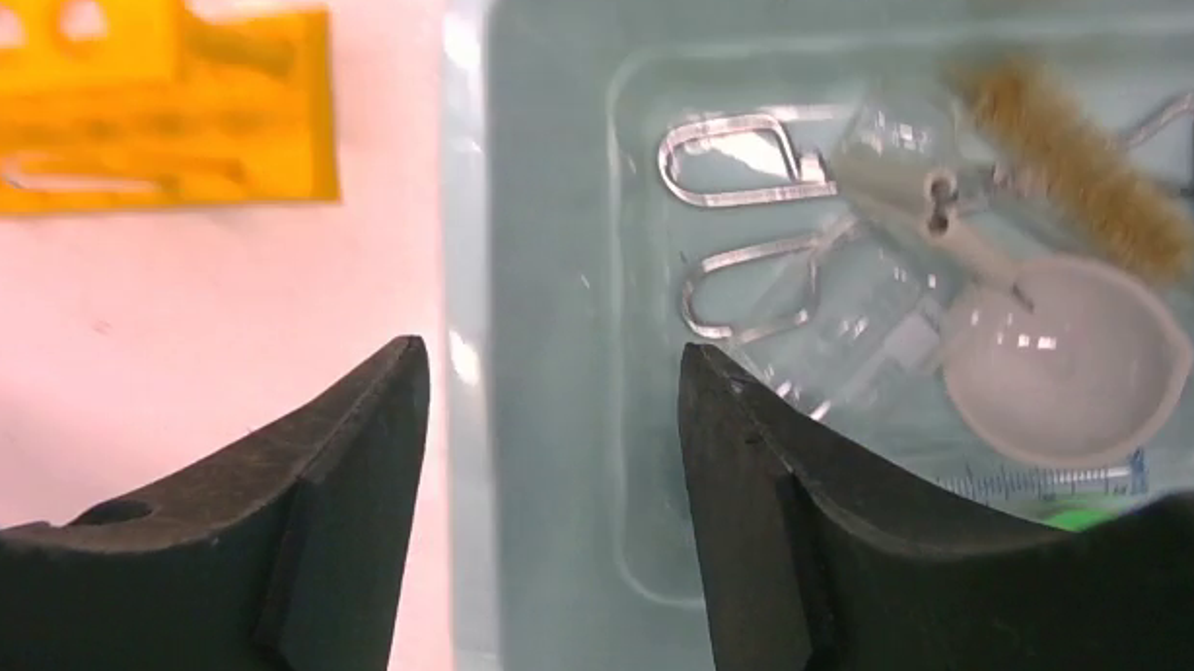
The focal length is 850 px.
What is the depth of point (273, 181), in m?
0.34
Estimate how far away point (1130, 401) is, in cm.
28.1
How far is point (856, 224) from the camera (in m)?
0.30
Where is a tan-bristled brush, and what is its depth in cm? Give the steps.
Pixel: (1029, 115)
Edges: (978, 67), (1185, 274)
Size in the image = sqrt((1185 - 978)^2 + (274 - 67)^2) = 293 px
Actual size: about 9.6 cm
Distance from the camera = focal length * actual size / size in the image = 850 * 9.6 / 293 = 27.8 cm
